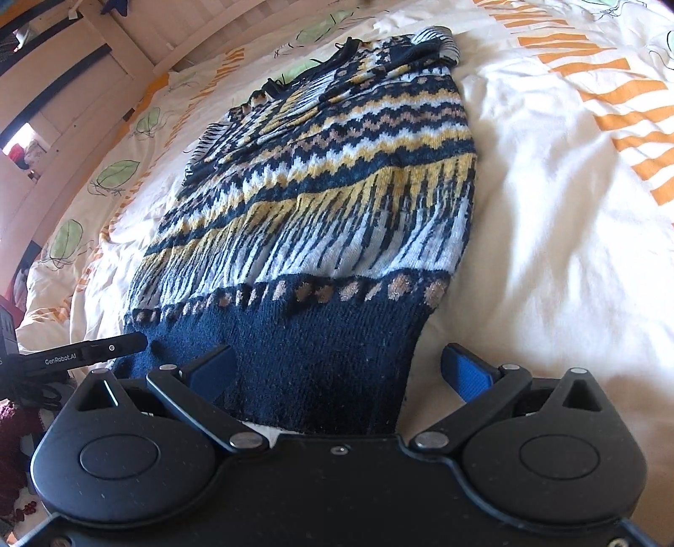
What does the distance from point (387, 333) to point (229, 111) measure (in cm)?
51.8

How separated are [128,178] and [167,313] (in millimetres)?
735

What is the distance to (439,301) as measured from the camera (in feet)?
0.47

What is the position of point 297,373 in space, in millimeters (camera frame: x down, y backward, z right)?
(49, -154, -22)

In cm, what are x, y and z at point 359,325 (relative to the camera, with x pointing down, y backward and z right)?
(2.3, -14.8, 0.9)

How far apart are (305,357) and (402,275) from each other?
6.3 centimetres

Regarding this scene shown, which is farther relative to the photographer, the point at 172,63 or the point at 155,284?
the point at 172,63

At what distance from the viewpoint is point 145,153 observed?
2.529 feet

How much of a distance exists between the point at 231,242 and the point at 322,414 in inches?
6.60

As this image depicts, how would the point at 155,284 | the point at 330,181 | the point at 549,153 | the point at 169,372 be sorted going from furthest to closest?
the point at 155,284
the point at 330,181
the point at 549,153
the point at 169,372

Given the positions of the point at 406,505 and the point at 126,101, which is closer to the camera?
the point at 406,505

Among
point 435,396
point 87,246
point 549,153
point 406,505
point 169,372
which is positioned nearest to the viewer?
point 406,505

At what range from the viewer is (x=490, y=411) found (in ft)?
0.21

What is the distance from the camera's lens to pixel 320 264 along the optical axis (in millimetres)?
171

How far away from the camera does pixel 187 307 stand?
0.23 meters

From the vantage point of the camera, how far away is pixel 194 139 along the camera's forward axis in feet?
1.87

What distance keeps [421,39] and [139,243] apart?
0.49 m

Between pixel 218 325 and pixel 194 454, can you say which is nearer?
pixel 194 454

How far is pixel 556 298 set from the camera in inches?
4.53

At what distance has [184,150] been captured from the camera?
540 mm

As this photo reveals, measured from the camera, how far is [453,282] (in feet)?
0.48

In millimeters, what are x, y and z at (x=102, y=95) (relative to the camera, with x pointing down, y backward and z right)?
(-770, -877, -1017)

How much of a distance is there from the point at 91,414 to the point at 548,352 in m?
0.15
